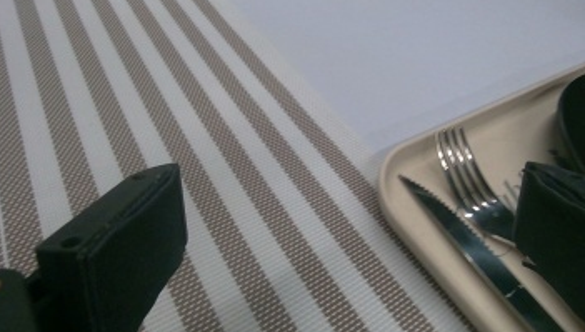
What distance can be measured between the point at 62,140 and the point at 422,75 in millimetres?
223

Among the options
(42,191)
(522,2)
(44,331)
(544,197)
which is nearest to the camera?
(44,331)

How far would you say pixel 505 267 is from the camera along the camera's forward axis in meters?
0.152

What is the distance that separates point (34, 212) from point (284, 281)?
10.7 centimetres

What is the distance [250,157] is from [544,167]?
0.429 feet

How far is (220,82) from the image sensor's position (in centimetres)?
22.2

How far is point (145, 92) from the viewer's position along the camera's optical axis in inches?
8.23

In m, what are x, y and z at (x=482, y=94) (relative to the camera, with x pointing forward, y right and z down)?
(0.244, 0.133, -0.050)

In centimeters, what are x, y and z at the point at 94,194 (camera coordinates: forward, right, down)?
(16.4, -8.7, 1.2)

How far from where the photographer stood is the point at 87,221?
0.216ft

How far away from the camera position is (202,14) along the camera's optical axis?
0.274 meters

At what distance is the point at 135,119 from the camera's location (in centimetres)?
19.5

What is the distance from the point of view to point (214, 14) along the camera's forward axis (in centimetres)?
27.5

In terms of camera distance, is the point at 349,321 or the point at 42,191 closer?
the point at 349,321

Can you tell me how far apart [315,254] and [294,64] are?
0.462 ft

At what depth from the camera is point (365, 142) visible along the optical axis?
20.2 cm

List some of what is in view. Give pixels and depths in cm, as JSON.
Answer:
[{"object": "knife", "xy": [492, 266], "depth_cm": 15.3}, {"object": "fork", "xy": [469, 181], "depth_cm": 18.6}]
